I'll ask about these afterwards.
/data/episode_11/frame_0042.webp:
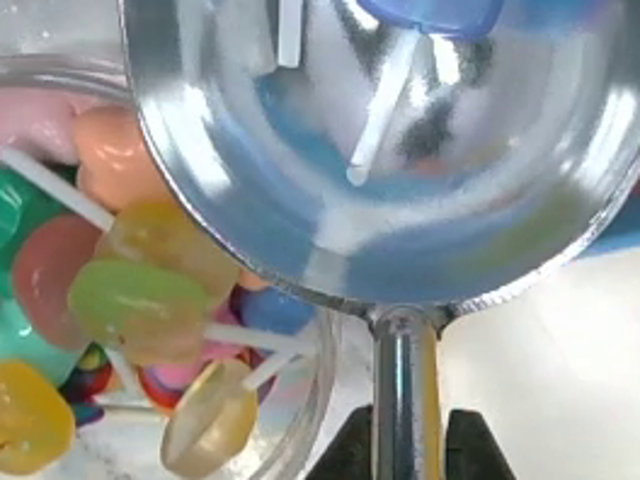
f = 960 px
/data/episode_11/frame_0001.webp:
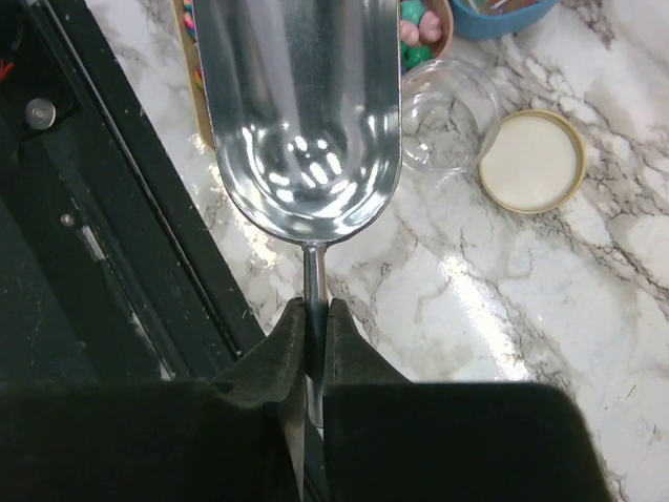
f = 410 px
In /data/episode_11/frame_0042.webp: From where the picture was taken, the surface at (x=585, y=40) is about 10.8cm away.
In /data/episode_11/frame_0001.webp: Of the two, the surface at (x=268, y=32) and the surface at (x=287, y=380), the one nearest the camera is the surface at (x=287, y=380).
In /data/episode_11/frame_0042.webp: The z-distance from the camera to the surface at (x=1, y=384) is 16.7cm.
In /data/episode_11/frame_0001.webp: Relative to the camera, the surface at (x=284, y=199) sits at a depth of 12.1cm.
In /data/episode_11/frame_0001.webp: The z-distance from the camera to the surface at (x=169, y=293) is 38.4cm.
